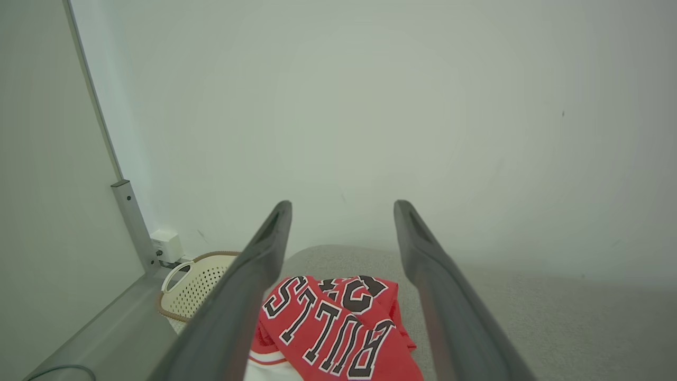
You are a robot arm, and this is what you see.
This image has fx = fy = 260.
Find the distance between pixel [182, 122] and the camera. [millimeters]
approximately 629 mm

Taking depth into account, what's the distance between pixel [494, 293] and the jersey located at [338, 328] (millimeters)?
approximately 235 mm

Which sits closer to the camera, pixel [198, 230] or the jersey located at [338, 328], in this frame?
the jersey located at [338, 328]

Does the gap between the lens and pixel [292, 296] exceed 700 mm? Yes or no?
no

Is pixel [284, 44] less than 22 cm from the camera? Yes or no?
no

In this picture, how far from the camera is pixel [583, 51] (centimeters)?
approximately 38.9 cm

